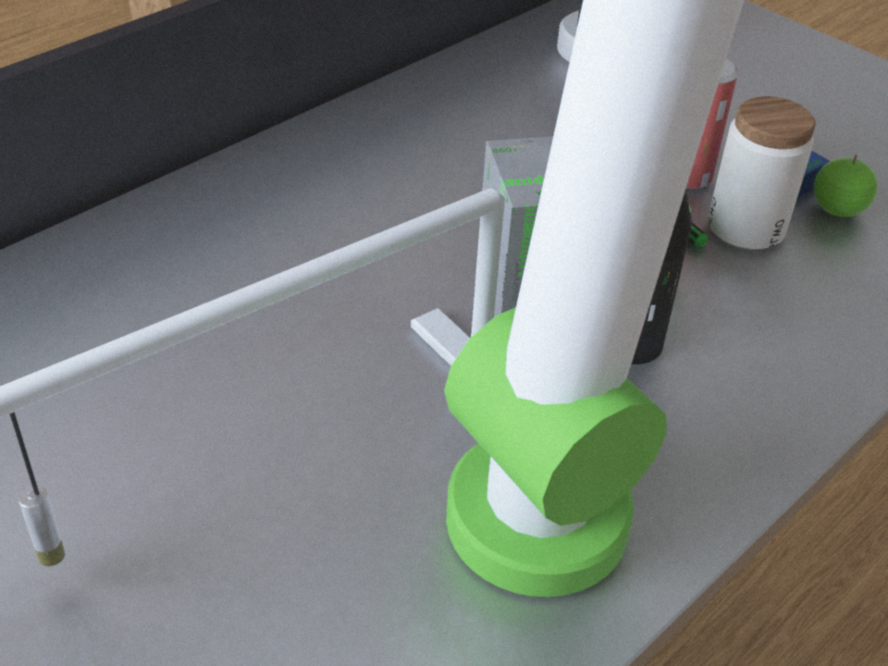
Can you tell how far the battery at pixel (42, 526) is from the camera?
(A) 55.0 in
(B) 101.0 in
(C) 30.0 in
C
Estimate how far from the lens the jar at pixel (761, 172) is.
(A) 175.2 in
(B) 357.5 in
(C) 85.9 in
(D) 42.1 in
D
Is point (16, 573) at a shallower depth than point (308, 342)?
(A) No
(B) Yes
B
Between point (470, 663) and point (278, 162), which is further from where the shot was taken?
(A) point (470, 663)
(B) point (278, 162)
B
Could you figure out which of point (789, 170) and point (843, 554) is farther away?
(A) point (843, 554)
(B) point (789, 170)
A
